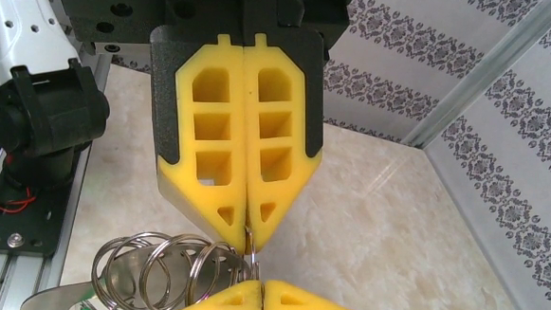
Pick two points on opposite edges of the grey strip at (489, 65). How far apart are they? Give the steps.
True span ≈ 4.9 cm
Endpoints: (483, 59), (499, 75)
Span in pixels = √((499 − 483)² + (75 − 59)²) = 23 px
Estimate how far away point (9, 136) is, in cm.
32.3
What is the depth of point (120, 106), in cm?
54.9
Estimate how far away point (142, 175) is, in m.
0.483
